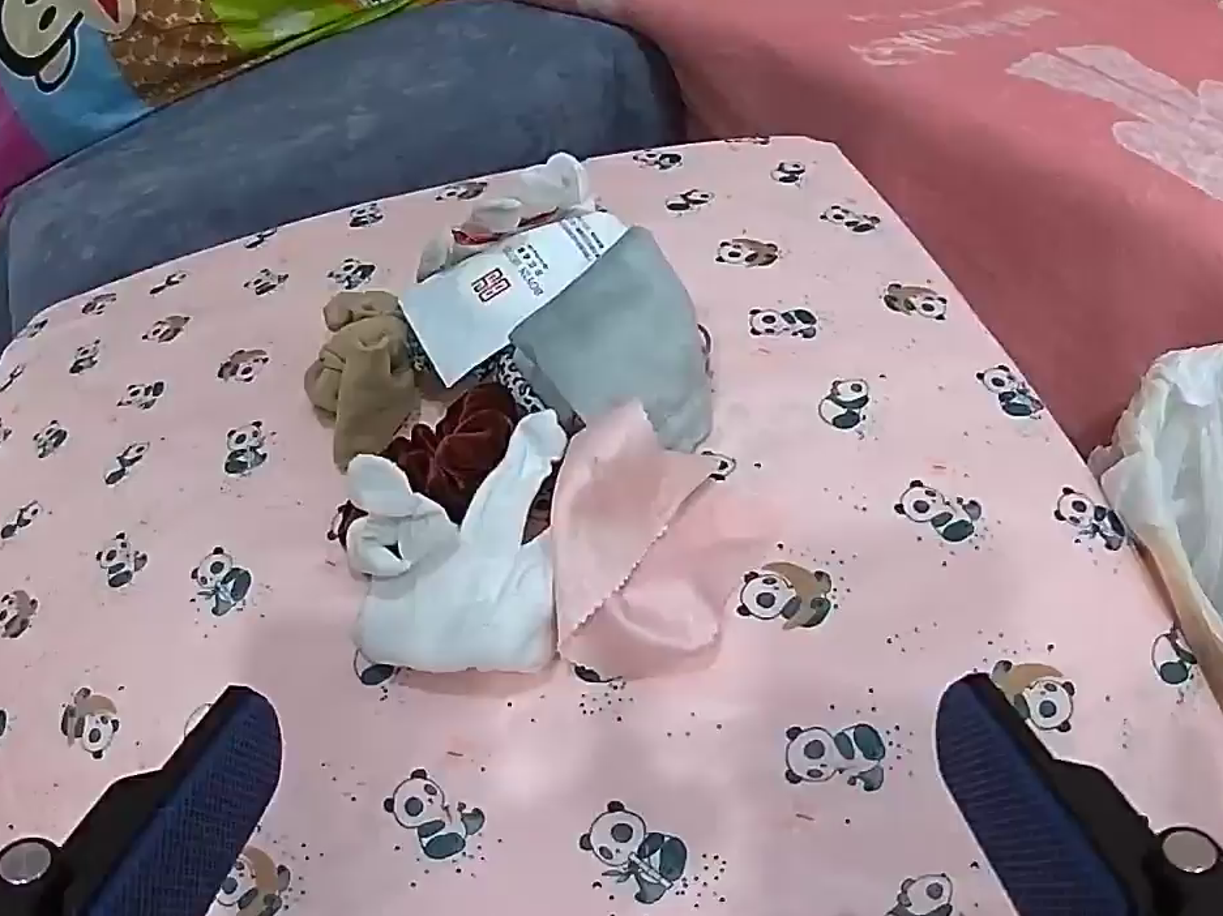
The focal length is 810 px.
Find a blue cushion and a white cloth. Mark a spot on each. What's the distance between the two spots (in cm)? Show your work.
Blue cushion: at (332, 124), depth ≈ 69.5 cm
White cloth: at (460, 581), depth ≈ 28.0 cm
Offset in the image plane ≈ 42.2 cm
Depth offset = 69.5 − 28.0 = 41.5 cm
Straight-line distance = √(offset in the image plane² + depth offset²) = √(42.2² + 41.5²) = 59.2 cm
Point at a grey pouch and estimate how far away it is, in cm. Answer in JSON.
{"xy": [629, 345], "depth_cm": 31.5}
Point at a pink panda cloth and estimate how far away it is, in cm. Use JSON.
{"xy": [460, 907], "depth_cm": 22.6}
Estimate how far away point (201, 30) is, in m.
0.787
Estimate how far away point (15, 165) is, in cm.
71.7
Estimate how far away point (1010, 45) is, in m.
0.552
